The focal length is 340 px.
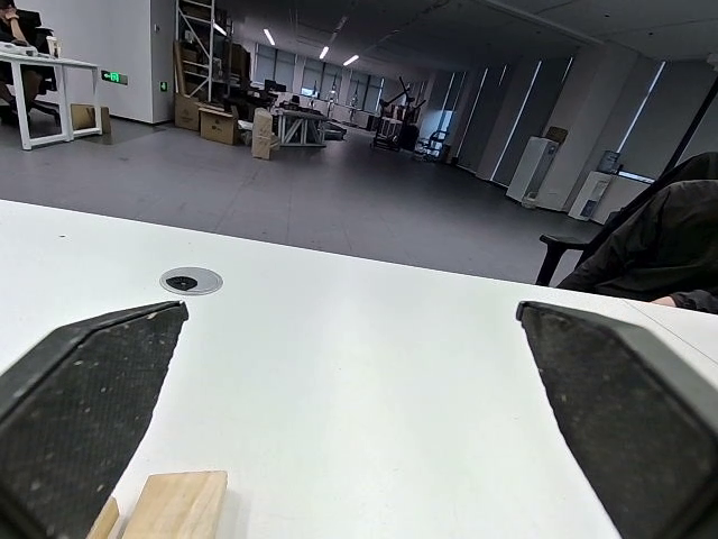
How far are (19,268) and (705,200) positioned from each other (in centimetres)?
136.3

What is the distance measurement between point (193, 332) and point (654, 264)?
3.892 feet

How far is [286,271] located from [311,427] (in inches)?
8.20

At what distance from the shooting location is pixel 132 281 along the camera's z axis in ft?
1.05

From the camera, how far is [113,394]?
7.0 centimetres

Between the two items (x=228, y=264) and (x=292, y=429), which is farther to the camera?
(x=228, y=264)

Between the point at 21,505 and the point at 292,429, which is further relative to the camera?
the point at 292,429

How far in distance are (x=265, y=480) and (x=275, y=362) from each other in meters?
0.09

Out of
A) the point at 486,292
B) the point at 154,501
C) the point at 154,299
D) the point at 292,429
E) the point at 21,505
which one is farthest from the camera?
the point at 486,292

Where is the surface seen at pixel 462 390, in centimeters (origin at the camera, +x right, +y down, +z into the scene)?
(9.0, 8.2, 28.5)

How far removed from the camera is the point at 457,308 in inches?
15.91

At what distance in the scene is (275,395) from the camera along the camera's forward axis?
9.48 inches

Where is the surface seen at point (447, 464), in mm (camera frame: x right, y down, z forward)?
(60, 112, 222)

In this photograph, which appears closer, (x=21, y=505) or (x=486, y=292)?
(x=21, y=505)

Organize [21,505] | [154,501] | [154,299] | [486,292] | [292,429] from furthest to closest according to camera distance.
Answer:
[486,292] → [154,299] → [292,429] → [154,501] → [21,505]

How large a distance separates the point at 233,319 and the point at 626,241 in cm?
114.1

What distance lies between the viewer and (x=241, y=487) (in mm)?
182

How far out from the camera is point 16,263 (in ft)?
1.02

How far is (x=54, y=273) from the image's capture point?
310mm

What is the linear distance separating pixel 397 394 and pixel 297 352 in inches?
3.47

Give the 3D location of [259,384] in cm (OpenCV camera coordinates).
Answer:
(-6.8, 6.7, 24.6)

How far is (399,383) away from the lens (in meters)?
0.28

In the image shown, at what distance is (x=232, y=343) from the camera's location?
27.7 cm
